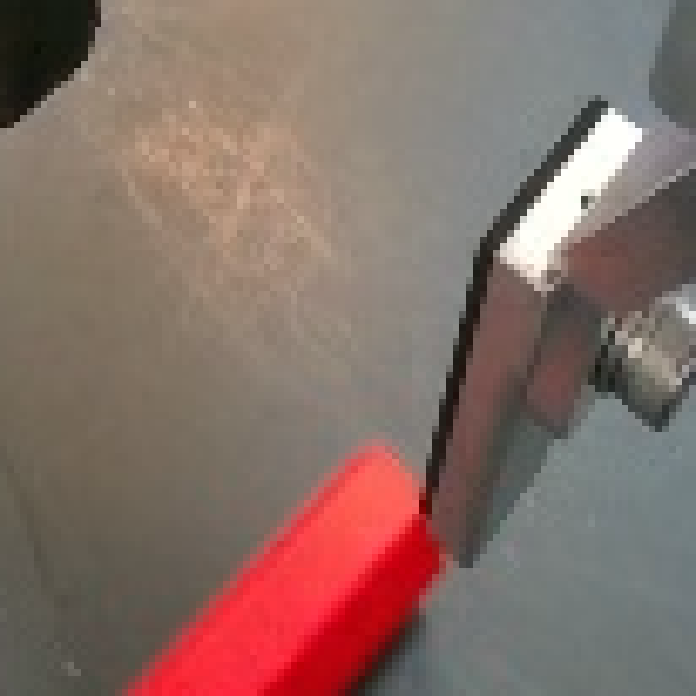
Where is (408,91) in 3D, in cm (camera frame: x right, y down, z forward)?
(1.3, -4.4, 25.6)

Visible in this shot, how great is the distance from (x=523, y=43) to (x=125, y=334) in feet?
0.373

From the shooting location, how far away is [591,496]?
0.208 meters

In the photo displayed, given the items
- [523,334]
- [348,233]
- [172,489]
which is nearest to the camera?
[523,334]

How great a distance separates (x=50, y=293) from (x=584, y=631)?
11.6 centimetres

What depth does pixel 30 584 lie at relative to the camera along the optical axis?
18.5 centimetres

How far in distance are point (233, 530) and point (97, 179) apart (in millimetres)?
75

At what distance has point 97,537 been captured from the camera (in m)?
0.191

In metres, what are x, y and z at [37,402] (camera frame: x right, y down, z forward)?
(-0.062, 0.008, 0.204)

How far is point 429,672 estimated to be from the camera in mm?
186

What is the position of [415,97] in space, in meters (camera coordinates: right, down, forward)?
(0.015, -0.043, 0.255)

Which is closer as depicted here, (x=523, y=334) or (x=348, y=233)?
(x=523, y=334)

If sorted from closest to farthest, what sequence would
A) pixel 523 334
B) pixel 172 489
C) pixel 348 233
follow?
pixel 523 334 → pixel 172 489 → pixel 348 233

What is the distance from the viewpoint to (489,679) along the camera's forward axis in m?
0.187

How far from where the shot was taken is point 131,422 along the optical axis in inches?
8.04

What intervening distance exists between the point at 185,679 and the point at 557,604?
0.236 ft

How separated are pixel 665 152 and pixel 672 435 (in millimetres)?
117

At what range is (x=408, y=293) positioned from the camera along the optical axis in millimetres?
227

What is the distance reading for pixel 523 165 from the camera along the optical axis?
0.247 m

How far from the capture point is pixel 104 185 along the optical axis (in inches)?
9.18
